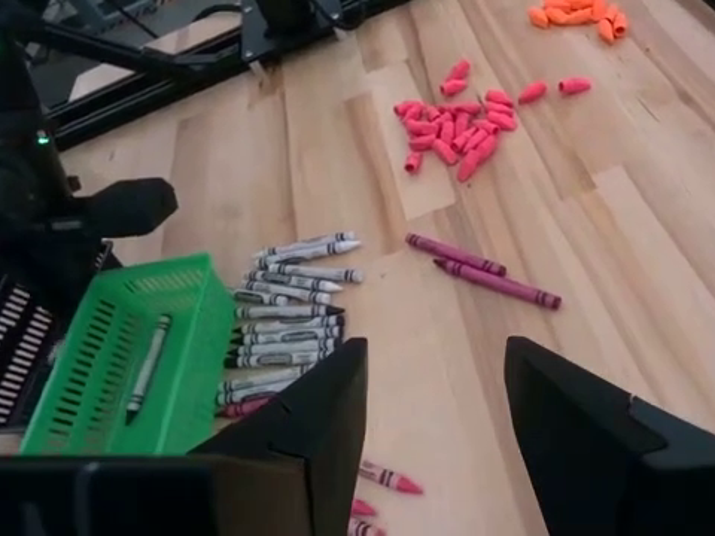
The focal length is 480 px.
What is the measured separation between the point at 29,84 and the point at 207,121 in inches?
9.63

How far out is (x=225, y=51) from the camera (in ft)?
1.92

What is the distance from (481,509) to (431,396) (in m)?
0.07

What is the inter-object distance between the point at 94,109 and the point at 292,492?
0.71 m

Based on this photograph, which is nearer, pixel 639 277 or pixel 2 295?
pixel 639 277

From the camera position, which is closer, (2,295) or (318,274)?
(318,274)

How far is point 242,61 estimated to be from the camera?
0.58 m

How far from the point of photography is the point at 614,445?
0.06m

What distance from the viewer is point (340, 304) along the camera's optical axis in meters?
0.36

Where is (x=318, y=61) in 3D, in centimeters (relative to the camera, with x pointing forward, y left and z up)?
(54.7, 4.3, 23.1)

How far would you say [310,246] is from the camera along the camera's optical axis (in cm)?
39.2

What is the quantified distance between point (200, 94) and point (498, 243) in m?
0.44

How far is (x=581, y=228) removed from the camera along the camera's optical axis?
32.0 cm

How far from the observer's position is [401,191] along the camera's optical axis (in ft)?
1.31

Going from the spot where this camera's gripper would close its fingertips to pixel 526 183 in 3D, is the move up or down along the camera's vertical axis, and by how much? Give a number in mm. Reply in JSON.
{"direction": "up", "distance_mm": 83}

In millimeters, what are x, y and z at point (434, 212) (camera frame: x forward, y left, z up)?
(374, -60, 43)

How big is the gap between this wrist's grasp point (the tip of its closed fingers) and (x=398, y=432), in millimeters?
203

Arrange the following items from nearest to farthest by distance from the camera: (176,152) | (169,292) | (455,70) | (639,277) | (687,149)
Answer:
(639,277) < (687,149) < (169,292) < (455,70) < (176,152)

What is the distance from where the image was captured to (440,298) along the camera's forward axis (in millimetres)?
332

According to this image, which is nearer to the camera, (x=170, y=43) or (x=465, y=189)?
(x=465, y=189)

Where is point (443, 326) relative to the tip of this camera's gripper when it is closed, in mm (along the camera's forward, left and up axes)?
(212, -38, -20)

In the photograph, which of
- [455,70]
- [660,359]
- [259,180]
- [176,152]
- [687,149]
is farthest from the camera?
[176,152]

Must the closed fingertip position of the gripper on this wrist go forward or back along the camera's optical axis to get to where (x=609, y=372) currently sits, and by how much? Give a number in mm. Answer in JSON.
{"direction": "forward", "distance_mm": 157}

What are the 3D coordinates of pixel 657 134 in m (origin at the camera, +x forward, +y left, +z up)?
(0.336, -0.219, 0.097)

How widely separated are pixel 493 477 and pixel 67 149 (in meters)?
0.64

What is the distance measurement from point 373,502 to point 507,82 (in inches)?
13.95

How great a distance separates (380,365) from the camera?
0.32 m
